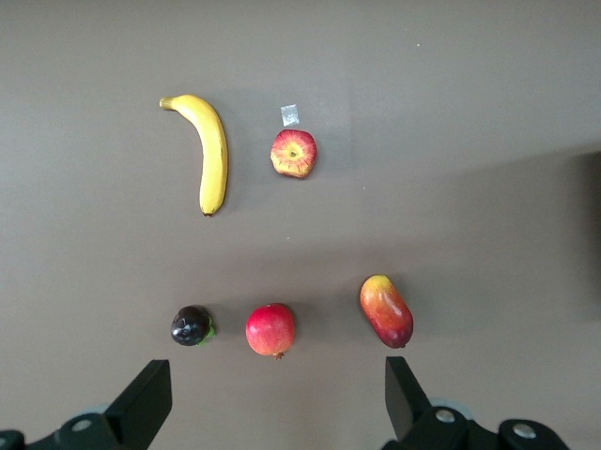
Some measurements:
Which side edge of the image does the banana fail to be nearer to than the red apple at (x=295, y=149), right or left?
Answer: right
If a cloth is pulled across the picture starting from the left edge, which gets covered first: the red apple or the banana?
Answer: the banana
